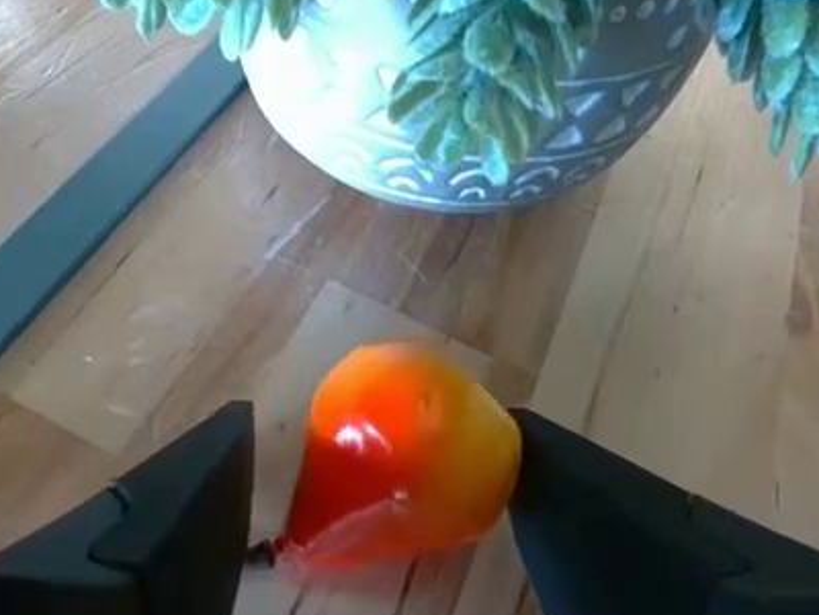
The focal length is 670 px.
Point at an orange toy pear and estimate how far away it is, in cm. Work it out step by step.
Location: (410, 441)
Edge pixels: (305, 440), (509, 494)
Apparent span = √((509 - 305)² + (494 - 440)²) = 211 px
Physical span ≈ 2.9 cm
Distance = focal length · physical span / apparent span = 670 · 2.9 / 211 = 9.2 cm
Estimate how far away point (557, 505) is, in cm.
8.5
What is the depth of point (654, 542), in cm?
6.5
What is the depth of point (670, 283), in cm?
13.8
